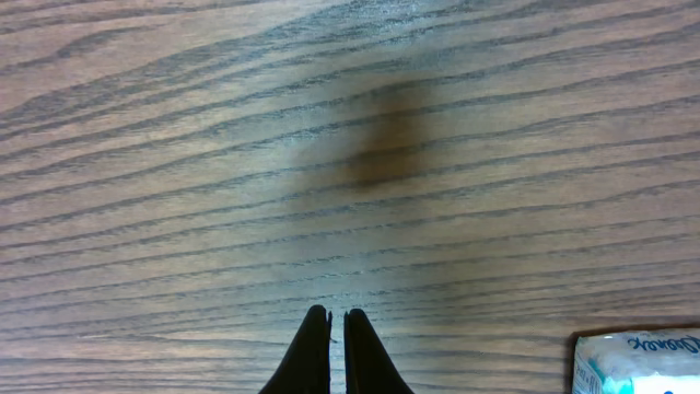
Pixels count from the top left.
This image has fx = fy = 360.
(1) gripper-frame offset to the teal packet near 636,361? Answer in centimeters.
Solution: Right by 10 centimeters / down by 3 centimeters / forward by 1 centimeter
